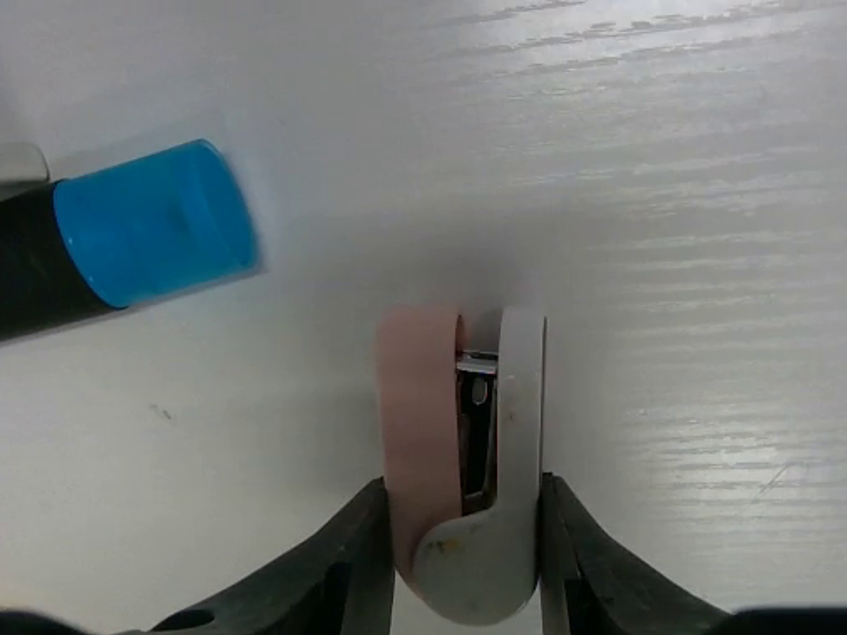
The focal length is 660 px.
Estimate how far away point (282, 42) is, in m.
0.129
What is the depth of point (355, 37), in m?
0.128
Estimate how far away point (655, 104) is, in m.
0.130
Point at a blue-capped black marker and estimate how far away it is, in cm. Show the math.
Pixel: (114, 238)
Edges: (71, 180), (109, 310)
Apparent span = √((109 − 71)² + (310 − 180)²) = 135 px
Actual span ≈ 2.6 cm
Distance = focal length × actual span ÷ apparent span = 660 × 2.6 ÷ 135 = 12.7 cm
